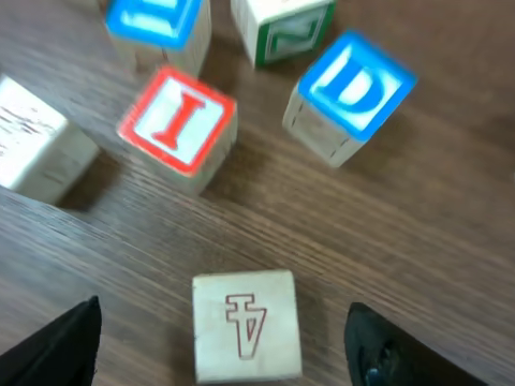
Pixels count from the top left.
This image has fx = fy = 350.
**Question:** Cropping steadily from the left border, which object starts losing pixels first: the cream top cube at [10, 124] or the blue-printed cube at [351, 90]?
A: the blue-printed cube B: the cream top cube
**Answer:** B

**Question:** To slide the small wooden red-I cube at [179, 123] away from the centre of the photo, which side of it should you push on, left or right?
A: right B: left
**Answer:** A

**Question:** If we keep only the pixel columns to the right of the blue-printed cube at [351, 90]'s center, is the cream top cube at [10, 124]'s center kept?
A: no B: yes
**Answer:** A

